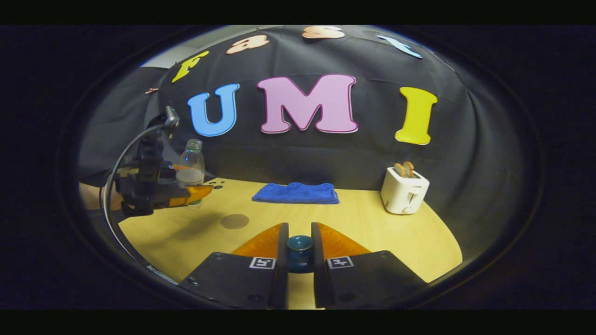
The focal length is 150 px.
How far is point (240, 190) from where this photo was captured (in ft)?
2.334

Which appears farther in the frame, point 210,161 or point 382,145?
point 210,161

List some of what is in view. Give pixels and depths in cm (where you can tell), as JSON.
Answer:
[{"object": "coaster", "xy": [234, 221], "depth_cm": 46.3}, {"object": "lid", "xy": [299, 248], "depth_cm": 9.8}, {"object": "water bottle", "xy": [191, 164]}]

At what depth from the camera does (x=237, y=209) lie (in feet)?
1.776

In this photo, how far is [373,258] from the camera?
0.065 meters

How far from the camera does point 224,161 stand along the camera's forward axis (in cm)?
73.4

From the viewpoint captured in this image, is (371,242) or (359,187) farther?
(359,187)

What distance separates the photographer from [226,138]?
2.185ft

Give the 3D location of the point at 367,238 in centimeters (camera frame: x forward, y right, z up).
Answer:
(36.1, 19.8, -22.3)

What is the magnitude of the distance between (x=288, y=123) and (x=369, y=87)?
378 millimetres

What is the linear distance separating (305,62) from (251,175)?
0.674 m

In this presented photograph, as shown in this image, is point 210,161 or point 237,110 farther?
point 210,161

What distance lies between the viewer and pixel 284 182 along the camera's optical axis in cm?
72.4

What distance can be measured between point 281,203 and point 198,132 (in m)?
0.638

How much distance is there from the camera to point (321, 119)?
21.53 inches

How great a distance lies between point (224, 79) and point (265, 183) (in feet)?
2.158

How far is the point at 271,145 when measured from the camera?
0.641 m

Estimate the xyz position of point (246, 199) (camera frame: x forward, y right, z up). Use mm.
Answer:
(616, -232, -142)
